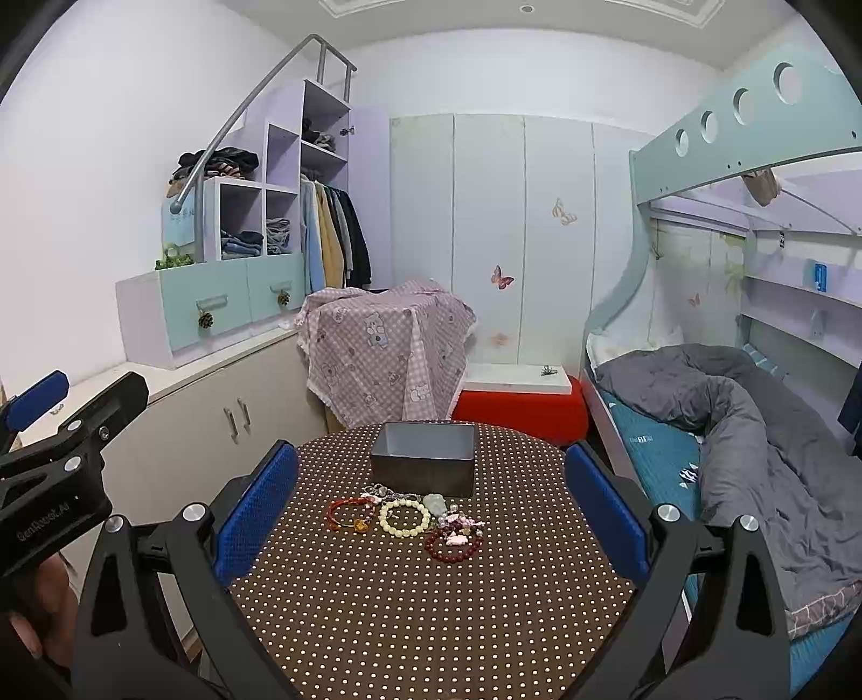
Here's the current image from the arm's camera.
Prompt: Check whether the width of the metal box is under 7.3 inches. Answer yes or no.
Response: yes

